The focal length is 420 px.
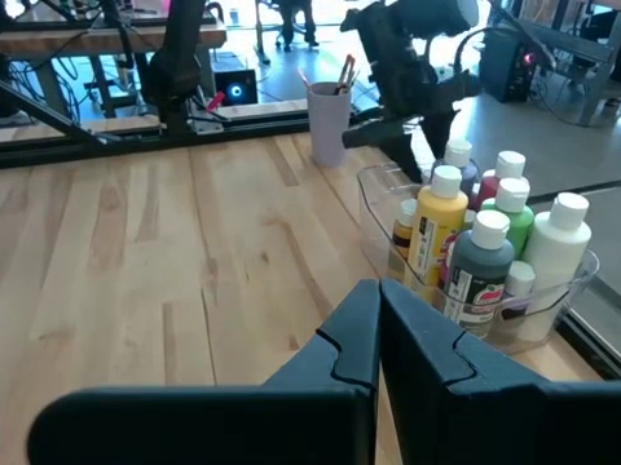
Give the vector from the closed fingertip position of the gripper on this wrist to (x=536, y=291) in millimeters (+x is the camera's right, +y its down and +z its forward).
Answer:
(179, 34, 244)

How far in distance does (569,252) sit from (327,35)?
4.82 m

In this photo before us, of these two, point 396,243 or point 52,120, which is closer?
point 396,243

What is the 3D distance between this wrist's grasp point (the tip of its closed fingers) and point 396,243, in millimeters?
381

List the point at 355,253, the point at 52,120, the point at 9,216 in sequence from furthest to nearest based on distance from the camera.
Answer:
the point at 52,120 → the point at 9,216 → the point at 355,253

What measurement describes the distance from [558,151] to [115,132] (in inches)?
104.98

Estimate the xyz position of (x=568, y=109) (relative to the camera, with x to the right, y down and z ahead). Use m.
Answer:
(1.996, -0.956, 3.058)

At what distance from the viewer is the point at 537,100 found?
328.7 cm

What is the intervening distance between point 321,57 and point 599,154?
2.60 metres

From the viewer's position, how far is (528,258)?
1.213 ft

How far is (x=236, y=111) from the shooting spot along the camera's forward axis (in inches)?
35.88

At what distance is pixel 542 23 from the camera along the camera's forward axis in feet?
10.90

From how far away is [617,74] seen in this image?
2.82 m

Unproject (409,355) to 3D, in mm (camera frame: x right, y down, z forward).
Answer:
(19, 24, 79)

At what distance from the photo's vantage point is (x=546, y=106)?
3211mm

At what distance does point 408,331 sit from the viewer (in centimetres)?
7.9

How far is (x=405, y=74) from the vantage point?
46.2 centimetres

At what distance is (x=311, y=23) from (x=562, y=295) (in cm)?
453.8

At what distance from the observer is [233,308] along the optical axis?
481 mm

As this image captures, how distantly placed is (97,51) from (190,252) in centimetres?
135.4

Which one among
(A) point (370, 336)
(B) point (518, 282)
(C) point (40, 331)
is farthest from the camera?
(C) point (40, 331)

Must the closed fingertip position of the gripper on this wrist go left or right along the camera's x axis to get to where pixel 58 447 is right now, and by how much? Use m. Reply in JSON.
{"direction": "left", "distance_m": 0.041}

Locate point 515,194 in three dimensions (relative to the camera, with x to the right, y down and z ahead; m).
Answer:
(0.182, -0.034, 0.357)

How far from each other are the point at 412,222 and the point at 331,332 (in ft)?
1.29

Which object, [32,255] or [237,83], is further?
[237,83]

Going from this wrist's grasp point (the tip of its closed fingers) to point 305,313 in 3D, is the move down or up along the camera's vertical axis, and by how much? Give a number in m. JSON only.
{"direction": "down", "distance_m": 0.073}

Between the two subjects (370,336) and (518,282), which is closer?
(370,336)
